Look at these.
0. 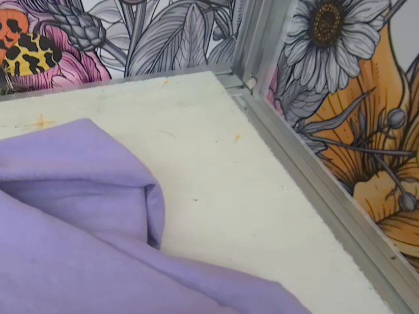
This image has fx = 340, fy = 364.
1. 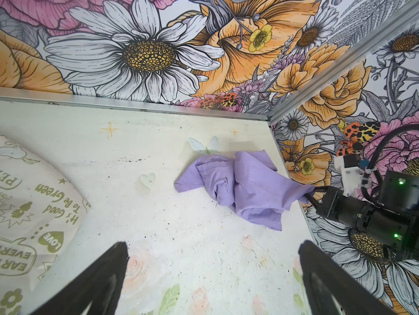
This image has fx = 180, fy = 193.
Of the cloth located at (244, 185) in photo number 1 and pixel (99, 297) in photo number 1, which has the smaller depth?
pixel (99, 297) in photo number 1
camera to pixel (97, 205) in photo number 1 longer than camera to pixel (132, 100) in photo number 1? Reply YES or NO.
NO.
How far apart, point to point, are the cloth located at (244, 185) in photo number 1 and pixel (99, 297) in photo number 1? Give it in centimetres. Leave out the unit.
37.9
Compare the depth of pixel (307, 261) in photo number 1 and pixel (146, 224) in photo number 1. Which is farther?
pixel (146, 224) in photo number 1
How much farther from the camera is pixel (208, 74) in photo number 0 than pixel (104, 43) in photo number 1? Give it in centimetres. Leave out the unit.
11.0
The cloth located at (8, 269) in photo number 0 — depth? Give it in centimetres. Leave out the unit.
13.6
